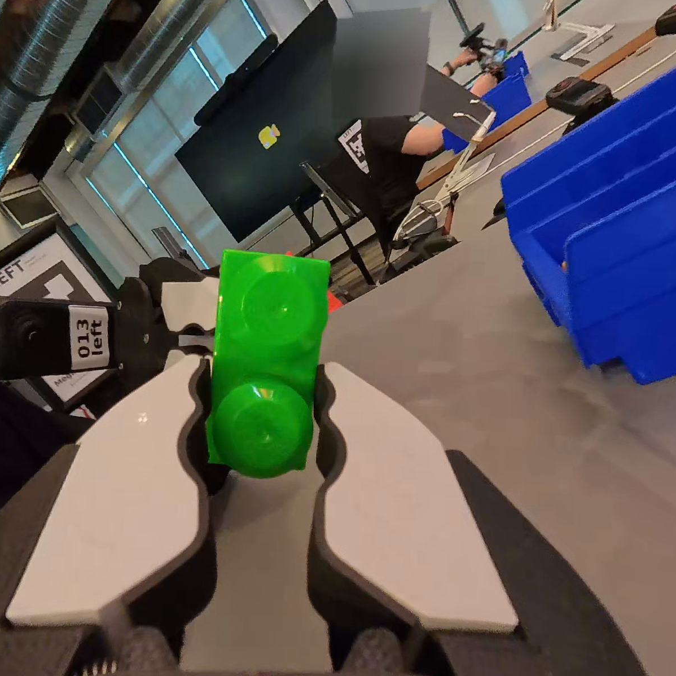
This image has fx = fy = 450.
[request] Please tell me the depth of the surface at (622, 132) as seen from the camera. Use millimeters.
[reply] ~409 mm
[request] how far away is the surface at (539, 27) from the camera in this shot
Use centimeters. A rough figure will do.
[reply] ~449 cm
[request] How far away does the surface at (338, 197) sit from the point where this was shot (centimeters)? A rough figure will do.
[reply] ~206 cm
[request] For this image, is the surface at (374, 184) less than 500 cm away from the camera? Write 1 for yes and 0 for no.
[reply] 1
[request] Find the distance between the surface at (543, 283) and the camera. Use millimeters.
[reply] ~338 mm
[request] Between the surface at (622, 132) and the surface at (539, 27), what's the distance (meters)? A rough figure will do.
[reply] ~4.92 m
